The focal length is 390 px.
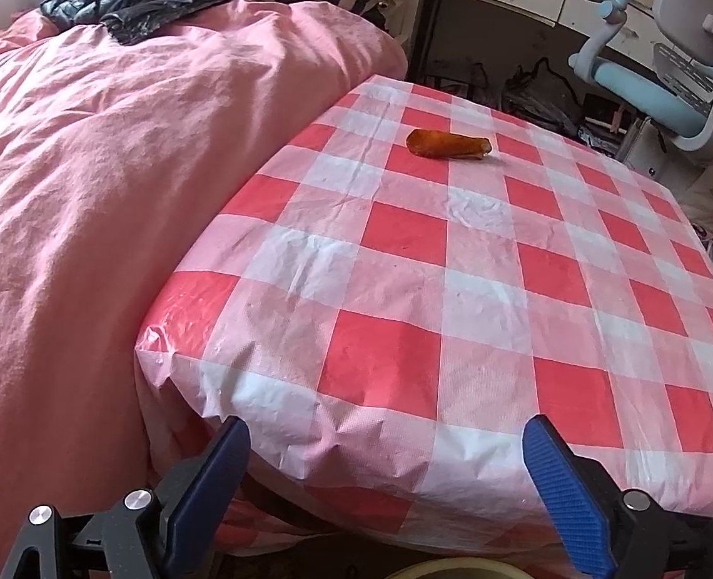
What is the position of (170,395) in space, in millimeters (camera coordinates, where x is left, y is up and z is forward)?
(94, -51, 173)

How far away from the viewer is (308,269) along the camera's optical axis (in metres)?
0.220

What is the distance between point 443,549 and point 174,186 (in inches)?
12.26

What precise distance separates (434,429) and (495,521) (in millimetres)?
65

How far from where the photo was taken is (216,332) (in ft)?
0.581

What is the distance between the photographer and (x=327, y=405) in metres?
0.163

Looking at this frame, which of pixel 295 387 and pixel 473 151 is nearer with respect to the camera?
pixel 295 387

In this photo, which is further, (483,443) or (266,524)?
(266,524)

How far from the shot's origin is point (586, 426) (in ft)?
0.560

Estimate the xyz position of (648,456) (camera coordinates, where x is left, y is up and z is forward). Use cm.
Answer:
(-16.6, -9.3, 15.8)

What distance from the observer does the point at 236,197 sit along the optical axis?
0.260 meters

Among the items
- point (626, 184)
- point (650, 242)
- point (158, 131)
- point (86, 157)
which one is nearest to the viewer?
point (86, 157)

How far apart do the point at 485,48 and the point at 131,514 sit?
5.974 ft

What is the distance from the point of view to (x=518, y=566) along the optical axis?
268 millimetres

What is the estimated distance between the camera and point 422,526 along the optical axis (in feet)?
0.623

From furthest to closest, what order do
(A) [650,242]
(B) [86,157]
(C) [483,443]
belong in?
(A) [650,242] > (B) [86,157] > (C) [483,443]

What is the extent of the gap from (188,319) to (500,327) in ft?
0.563

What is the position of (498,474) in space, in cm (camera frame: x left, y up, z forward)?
(-6.3, -8.3, 15.1)

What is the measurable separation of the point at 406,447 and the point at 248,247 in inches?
5.67

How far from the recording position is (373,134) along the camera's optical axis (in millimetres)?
361

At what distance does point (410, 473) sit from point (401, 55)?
70.5 centimetres

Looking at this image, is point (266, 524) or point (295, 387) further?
point (266, 524)

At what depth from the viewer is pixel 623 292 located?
0.257 metres
